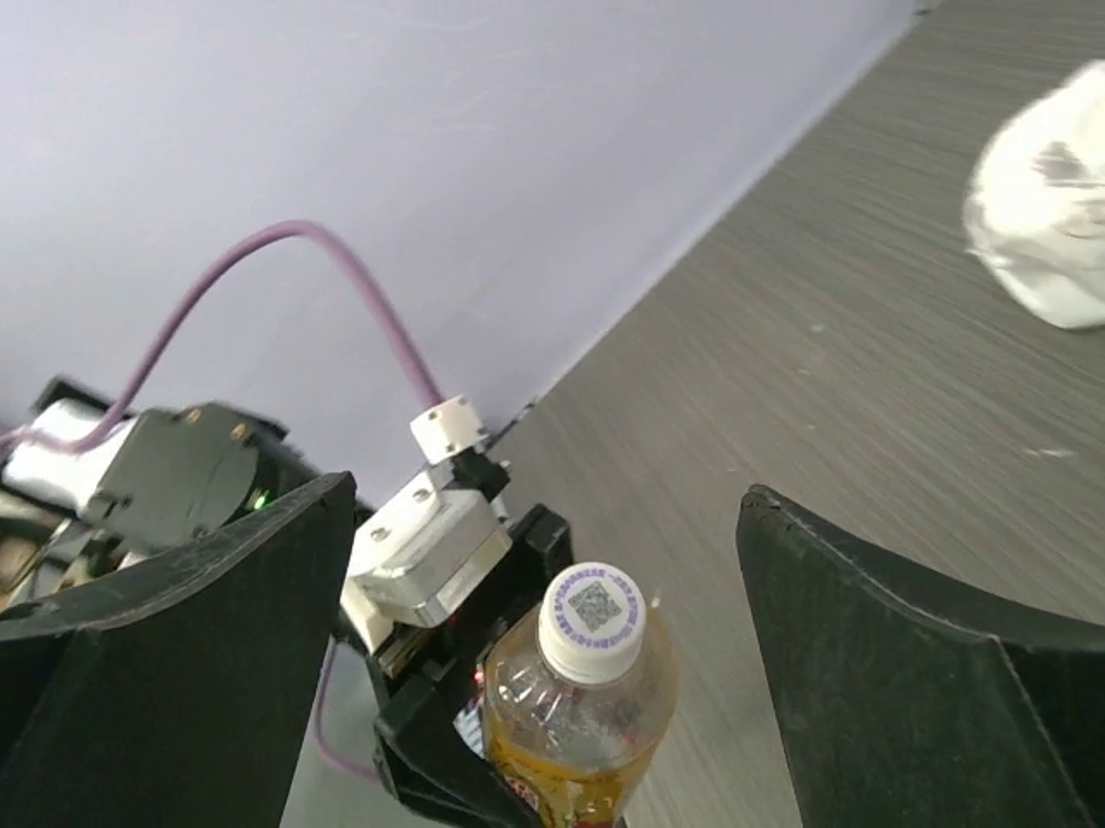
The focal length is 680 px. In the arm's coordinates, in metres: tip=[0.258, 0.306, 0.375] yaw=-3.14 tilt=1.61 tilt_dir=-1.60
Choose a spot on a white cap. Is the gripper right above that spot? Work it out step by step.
White cap: pixel (593, 608)
Going straight down, the gripper lands at: (975, 806)
Gap right in the picture ~ -0.025 m
Gap up in the picture ~ 0.001 m
Picture right, in the arm's axes = (cos(yaw), sin(yaw)) = (cos(-3.14), sin(-3.14)) = (-1.000, -0.002)
Picture up, in the arm's axes = (-sin(yaw), cos(yaw)) = (0.002, -1.000)
Move = gap right * picture right + gap up * picture up = -0.025 * (-1.000, -0.002) + 0.001 * (0.002, -1.000) = (0.025, -0.001) m
Target = tip + move = (0.258, 0.306) + (0.025, -0.001) = (0.283, 0.305) m
Distance to move = sqrt(0.025**2 + (-0.001)**2) = 0.025 m
Lined up (within 0.02 m)? 0.025 >= 0.02, so no
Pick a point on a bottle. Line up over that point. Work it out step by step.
Bottle: pixel (580, 682)
Going straight down, the gripper lands at: (975, 806)
Gap right in the picture ~ -0.039 m
Gap up in the picture ~ -0.012 m (measured in the arm's xy plane; from this camera angle, the point appears above the landing spot)
Picture right, in the arm's axes = (cos(yaw), sin(yaw)) = (cos(-3.14), sin(-3.14)) = (-1.000, -0.002)
Picture up, in the arm's axes = (-sin(yaw), cos(yaw)) = (0.002, -1.000)
Move = gap right * picture right + gap up * picture up = -0.039 * (-1.000, -0.002) + (-0.012) * (0.002, -1.000) = (0.039, 0.012) m
Target = tip + move = (0.258, 0.306) + (0.039, 0.012) = (0.297, 0.318) m
Distance to move = sqrt(0.039**2 + 0.012**2) = 0.041 m
Lined up before moving (within 0.02 m)? 0.041 >= 0.02, so no
